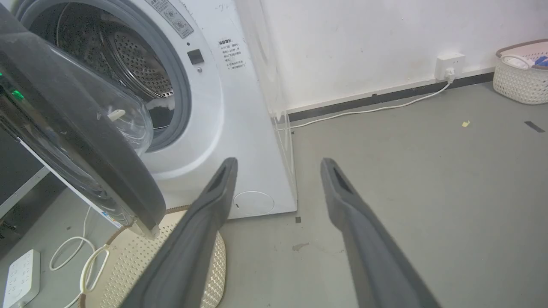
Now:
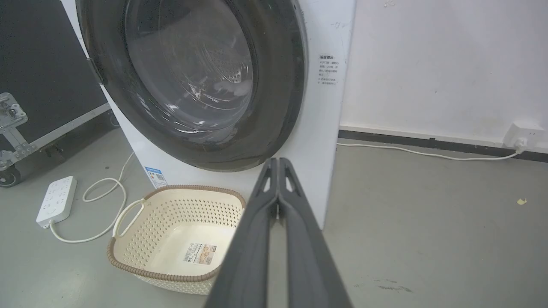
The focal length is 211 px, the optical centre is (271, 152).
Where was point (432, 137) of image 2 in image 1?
[374, 93]
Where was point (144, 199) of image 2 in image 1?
[107, 244]
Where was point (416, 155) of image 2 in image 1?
[365, 114]
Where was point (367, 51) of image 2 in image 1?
[288, 31]
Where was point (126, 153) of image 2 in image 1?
[84, 208]
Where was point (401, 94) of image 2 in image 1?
[333, 63]
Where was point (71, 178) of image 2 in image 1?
[31, 251]
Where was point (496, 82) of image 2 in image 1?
[410, 25]
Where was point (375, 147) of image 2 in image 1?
[328, 119]
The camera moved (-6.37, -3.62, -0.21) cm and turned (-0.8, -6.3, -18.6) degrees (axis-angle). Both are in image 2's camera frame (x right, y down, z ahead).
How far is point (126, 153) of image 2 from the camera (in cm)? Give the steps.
Same point in image 1: (84, 208)
Lens distortion: too large to triangulate
Depth by eye ≈ 104.6 cm
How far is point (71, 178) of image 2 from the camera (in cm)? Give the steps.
Same point in image 1: (31, 251)
Lens distortion: too large to triangulate
Depth by eye ≈ 86.8 cm
